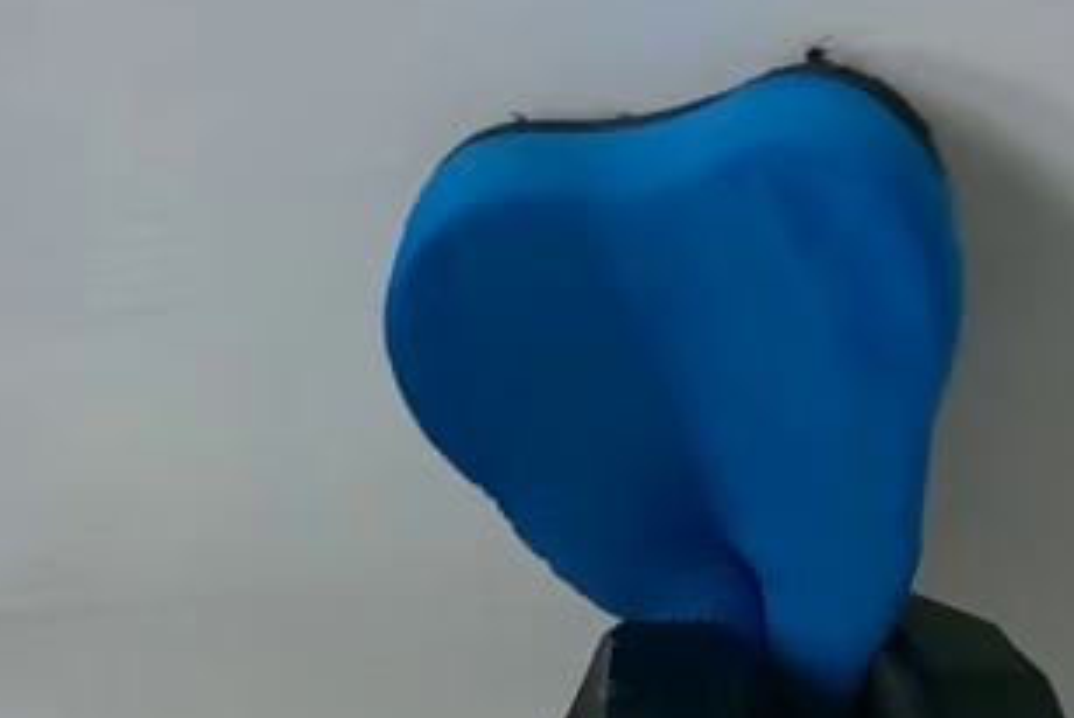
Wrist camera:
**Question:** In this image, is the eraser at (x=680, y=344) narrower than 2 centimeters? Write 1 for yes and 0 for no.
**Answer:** 0

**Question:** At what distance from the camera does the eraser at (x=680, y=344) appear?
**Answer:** Around 8.0 centimeters

